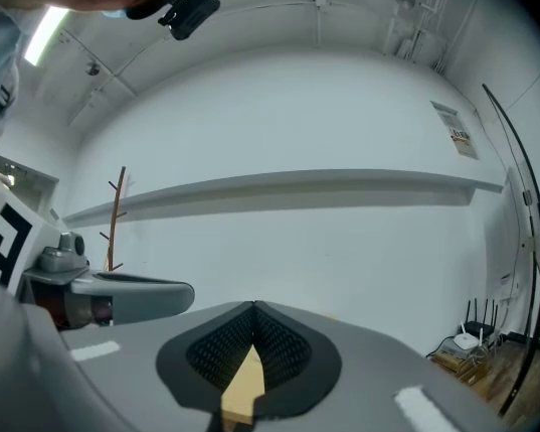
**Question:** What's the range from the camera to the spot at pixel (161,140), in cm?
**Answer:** about 97.1 cm

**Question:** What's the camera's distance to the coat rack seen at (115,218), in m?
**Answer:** about 0.791 m

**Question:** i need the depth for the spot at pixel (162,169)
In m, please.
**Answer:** about 0.883 m

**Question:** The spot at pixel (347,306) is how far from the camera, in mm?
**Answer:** about 700 mm

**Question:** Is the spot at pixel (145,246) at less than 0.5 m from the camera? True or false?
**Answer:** false

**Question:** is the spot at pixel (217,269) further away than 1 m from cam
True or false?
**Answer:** false

